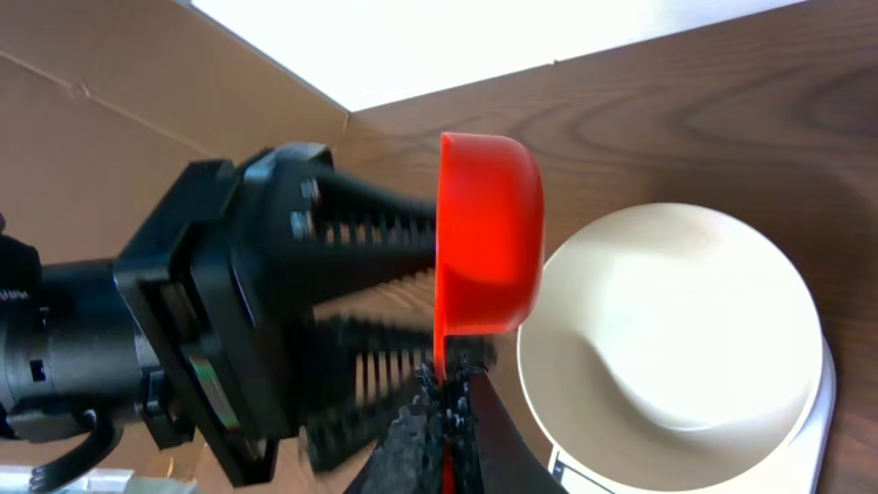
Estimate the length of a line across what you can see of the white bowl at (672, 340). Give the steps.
Real size: about 16.4 cm
Opposite edges: (519, 347), (822, 347)
Size in pixels = 822 - 519 = 303 px
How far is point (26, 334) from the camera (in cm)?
12.2
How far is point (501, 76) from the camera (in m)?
0.628
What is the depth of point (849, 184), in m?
0.296
